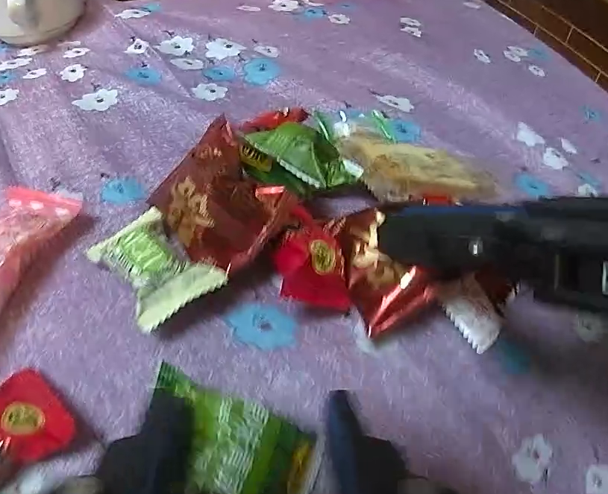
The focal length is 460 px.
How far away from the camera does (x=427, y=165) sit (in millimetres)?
230

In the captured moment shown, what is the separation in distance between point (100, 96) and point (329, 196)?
0.152m

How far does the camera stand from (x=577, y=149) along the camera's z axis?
0.322 meters

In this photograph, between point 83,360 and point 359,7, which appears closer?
point 83,360

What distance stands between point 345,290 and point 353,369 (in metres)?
0.029

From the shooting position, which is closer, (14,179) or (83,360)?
(83,360)

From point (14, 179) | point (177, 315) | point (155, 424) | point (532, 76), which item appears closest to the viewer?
point (155, 424)

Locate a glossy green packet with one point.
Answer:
(238, 472)

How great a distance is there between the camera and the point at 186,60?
287 millimetres

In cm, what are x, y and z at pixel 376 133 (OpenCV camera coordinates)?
(4.1, -6.4, 25.2)

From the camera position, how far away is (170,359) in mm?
154

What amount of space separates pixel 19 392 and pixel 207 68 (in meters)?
0.233

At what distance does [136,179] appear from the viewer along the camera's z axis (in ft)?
0.688

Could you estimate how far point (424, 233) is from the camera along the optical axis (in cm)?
14.8

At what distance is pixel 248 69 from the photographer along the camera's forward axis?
28.9cm

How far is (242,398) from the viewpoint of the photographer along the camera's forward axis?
150mm

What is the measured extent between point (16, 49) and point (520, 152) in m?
0.383

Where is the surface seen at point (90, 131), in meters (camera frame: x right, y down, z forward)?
(-0.114, -0.065, 0.226)
